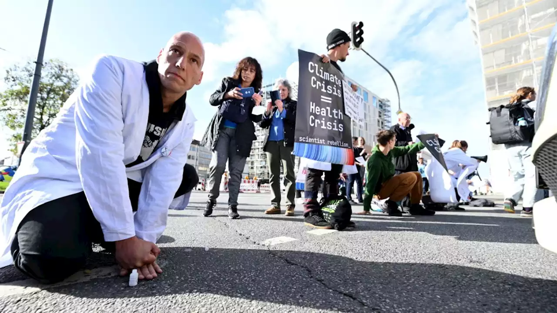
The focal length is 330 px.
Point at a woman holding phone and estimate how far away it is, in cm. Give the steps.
Location: (232, 130)
Edges: (210, 215), (246, 58)
Apparent span = √((246 - 210)² + (215 - 58)²) = 161 px
Real span ≈ 153.7 cm
Distance from the camera = focal length · real span / apparent span = 330 · 153.7 / 161 = 315.0 cm
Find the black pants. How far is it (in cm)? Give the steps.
Location: (68, 233)
Edges: (14, 261), (195, 169)
Apparent span = √((195 - 14)² + (261 - 169)²) = 203 px
Real span ≈ 76.6 cm
Distance from the camera = focal length · real span / apparent span = 330 · 76.6 / 203 = 124.5 cm
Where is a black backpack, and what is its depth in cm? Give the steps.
Location: (508, 125)
Edges: (489, 114), (531, 138)
Apparent span = √((531 - 489)² + (138 - 114)²) = 48 px
Real span ≈ 52.8 cm
Distance from the camera = focal length · real span / apparent span = 330 · 52.8 / 48 = 363.0 cm
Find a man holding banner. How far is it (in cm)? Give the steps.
Location: (323, 124)
Edges: (318, 228), (334, 29)
Apparent span = √((334 - 318)² + (228 - 29)²) = 200 px
Real span ≈ 158.8 cm
Distance from the camera = focal length · real span / apparent span = 330 · 158.8 / 200 = 262.0 cm
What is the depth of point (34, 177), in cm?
131.0
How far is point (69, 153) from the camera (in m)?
1.353
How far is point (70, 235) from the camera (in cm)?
125.6
